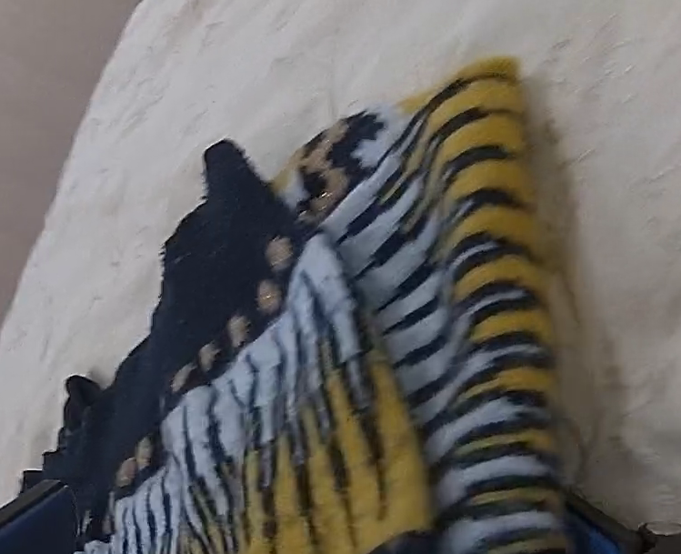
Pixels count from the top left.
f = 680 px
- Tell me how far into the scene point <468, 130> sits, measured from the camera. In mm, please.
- Around 154 mm.
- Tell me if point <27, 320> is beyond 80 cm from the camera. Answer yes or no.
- no
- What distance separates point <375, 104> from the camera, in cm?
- Around 20.4 cm.
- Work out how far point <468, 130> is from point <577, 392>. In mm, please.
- I get 67 mm.
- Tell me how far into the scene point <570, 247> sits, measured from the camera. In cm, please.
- Around 13.0 cm.
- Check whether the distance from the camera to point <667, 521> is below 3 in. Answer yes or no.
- no
